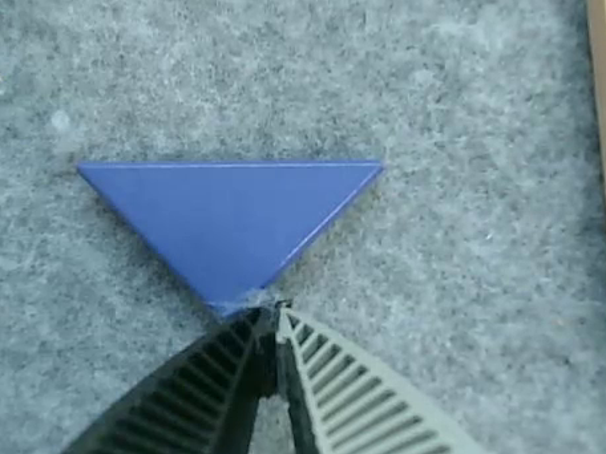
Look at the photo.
Q: Give the 3D distance separating the spot at pixel (400, 353) and the grey counter at (4, 20). [mm]
A: 111mm
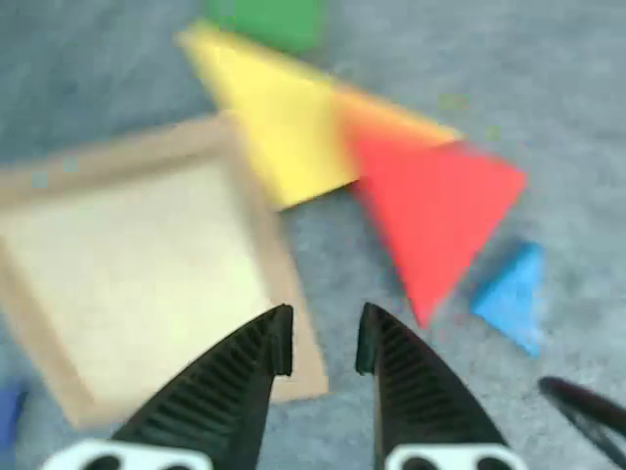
Q: Give the 3D distance separating the light blue triangle at (509, 295) and the yellow triangle at (269, 117). [mm]
A: 106mm
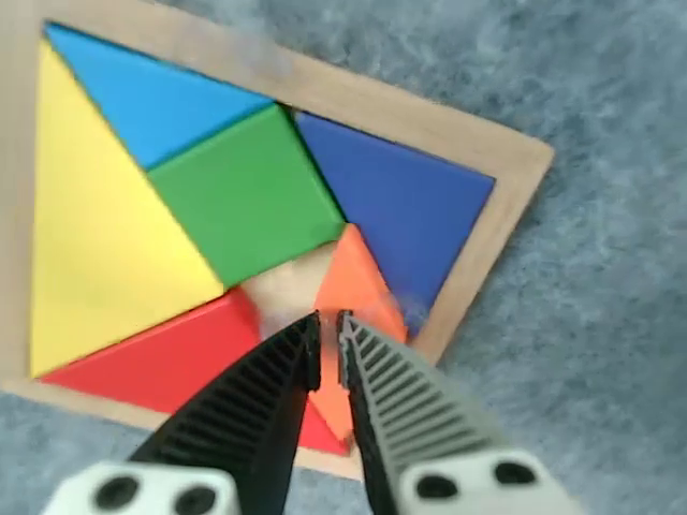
Q: Give the 3D distance separating the red triangle at (161, 359) and the orange wooden triangle at (359, 283). [mm]
A: 60mm
